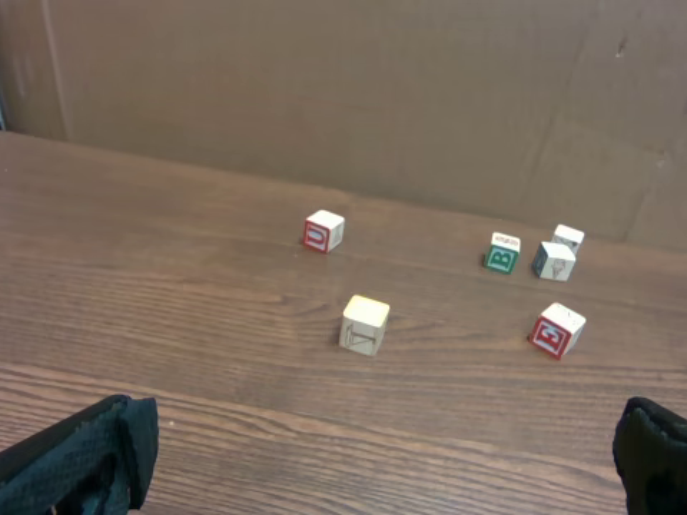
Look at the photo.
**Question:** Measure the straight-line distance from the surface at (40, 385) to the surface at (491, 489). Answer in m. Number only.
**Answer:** 0.283

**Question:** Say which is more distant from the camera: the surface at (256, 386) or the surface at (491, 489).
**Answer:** surface at (256, 386)

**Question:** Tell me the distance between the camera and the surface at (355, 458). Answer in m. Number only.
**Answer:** 0.277

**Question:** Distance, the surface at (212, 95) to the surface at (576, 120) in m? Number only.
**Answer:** 0.462

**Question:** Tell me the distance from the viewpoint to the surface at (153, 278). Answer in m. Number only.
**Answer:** 0.407

